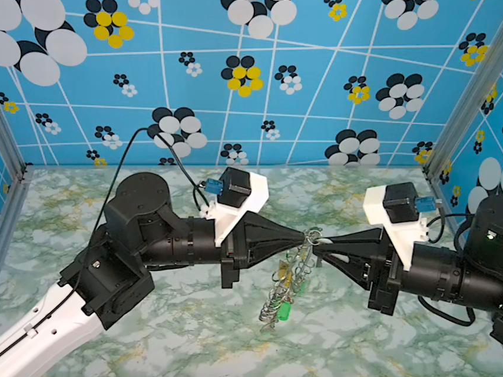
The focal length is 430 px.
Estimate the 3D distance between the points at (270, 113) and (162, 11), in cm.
37.7
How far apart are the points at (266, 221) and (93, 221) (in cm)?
69.7
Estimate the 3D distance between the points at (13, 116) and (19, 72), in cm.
13.3
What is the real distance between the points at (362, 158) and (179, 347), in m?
0.750
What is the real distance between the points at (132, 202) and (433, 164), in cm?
106.9
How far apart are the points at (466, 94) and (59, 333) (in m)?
1.084
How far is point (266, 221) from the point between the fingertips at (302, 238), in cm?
5.1
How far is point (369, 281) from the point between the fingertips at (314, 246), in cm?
7.3
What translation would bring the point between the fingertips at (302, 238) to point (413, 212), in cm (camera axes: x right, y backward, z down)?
8.2, 10.4, -3.2
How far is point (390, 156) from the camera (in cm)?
124.1
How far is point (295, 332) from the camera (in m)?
0.921
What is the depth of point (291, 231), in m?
0.513
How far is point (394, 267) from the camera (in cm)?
46.4
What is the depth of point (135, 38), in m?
0.967
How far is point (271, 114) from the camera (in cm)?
112.6
